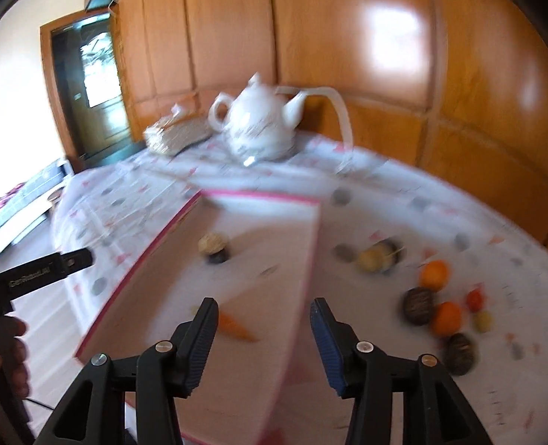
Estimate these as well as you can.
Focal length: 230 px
Give the pixel coordinates of a dark round fruit. Format: JSON -> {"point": [419, 305]}
Give the pixel coordinates of the white kettle. Format: JSON -> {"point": [259, 125]}
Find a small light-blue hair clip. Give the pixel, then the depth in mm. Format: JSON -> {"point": null, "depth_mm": null}
